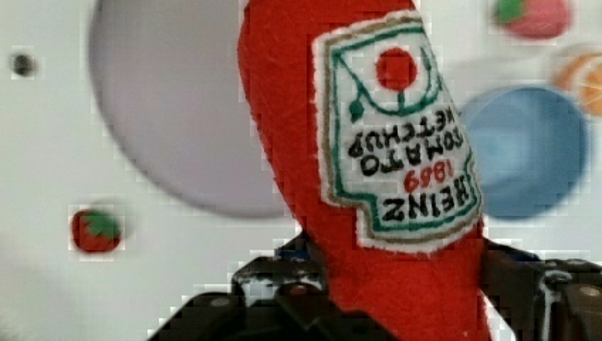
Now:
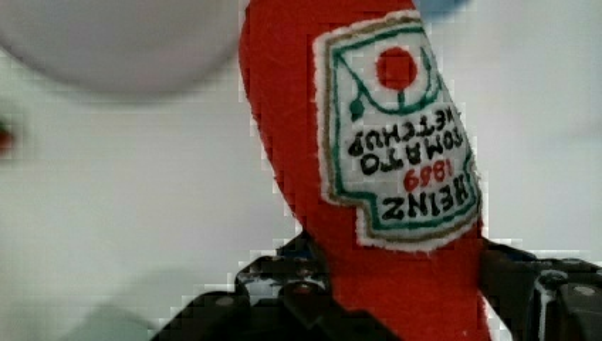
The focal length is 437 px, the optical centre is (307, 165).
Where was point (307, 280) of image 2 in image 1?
on the gripper
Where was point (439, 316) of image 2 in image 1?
moved
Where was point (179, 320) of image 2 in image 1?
on the gripper
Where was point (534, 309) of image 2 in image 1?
on the gripper
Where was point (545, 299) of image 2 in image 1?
on the gripper
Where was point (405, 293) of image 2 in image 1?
moved
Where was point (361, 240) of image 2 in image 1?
moved
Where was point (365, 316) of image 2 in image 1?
on the gripper
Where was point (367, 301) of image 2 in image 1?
moved
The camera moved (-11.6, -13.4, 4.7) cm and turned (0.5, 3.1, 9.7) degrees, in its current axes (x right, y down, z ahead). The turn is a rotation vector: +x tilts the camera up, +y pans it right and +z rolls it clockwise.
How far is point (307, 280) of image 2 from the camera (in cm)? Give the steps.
Match in image 1: it moves with the camera, so can't triangulate
Depth ~ 11.4 cm
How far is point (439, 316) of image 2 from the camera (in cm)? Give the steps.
Match in image 1: it moved, so can't triangulate
Depth ~ 13.9 cm
